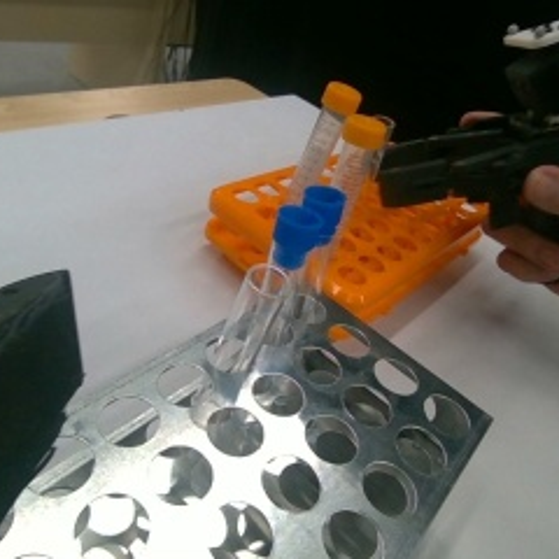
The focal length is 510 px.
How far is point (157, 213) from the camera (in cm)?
37.1
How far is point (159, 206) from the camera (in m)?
0.380
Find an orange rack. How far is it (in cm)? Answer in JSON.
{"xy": [401, 243], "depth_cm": 34.4}
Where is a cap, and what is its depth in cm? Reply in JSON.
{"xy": [299, 220], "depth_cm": 18.0}
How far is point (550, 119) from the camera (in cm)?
28.9
